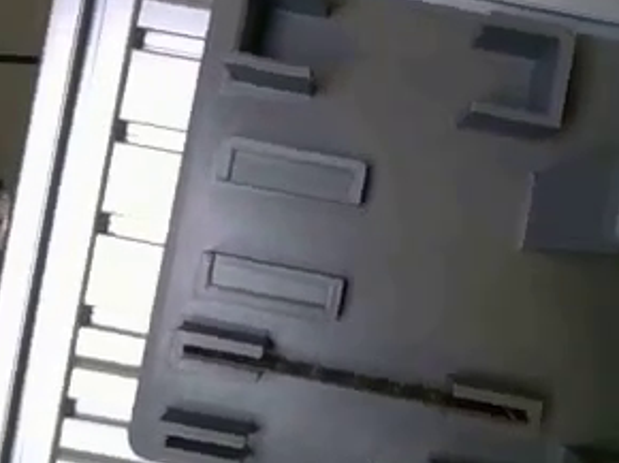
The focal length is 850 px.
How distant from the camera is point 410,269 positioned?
34.5 cm

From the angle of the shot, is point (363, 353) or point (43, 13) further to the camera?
point (43, 13)

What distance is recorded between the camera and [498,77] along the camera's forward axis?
34.6cm

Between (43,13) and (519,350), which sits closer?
(519,350)

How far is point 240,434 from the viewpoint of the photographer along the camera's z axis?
33.0cm

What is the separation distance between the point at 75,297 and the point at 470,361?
167 mm

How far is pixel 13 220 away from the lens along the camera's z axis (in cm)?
35.6

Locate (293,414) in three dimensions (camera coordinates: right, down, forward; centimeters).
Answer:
(-0.7, 7.5, 34.6)

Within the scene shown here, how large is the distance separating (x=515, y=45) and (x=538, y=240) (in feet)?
0.252

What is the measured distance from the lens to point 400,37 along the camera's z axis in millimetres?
347

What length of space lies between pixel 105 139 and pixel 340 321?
0.124 meters

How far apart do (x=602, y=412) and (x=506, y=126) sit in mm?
126

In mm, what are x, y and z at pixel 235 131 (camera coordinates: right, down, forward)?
(-30, -41, 346)

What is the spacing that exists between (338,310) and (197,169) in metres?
0.081

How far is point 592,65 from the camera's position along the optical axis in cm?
34.5

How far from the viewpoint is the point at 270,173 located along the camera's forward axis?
0.340 metres

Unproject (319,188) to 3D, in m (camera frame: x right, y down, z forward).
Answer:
(0.004, -0.017, 0.340)

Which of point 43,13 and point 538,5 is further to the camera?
point 43,13

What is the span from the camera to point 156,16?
356 mm

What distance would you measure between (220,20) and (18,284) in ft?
0.457

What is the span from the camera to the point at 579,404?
1.133ft
